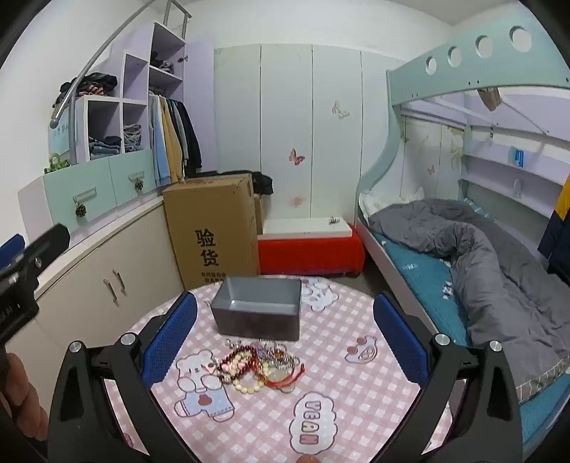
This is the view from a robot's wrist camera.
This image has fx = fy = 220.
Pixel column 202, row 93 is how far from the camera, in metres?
About 1.314m
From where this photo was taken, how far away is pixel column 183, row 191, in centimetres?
About 98.6cm
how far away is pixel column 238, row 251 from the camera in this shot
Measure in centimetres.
About 113.3cm
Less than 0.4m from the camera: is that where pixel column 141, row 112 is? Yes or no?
No
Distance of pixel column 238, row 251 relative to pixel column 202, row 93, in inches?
About 47.3in
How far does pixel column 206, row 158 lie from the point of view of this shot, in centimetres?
About 150.7cm
